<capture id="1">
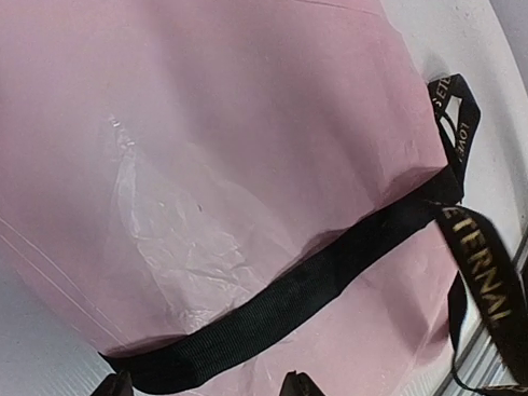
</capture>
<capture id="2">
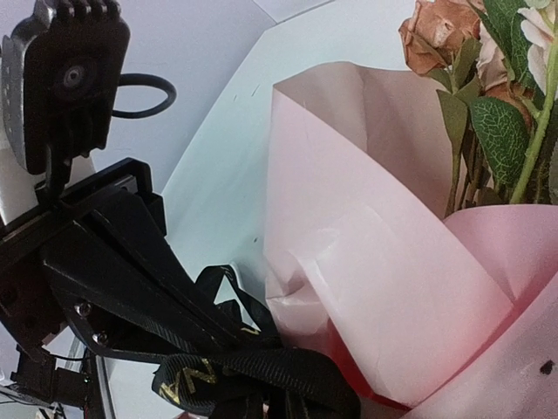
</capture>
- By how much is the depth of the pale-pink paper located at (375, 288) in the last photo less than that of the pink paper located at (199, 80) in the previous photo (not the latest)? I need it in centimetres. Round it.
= 6
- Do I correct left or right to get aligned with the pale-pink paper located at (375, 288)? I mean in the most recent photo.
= right
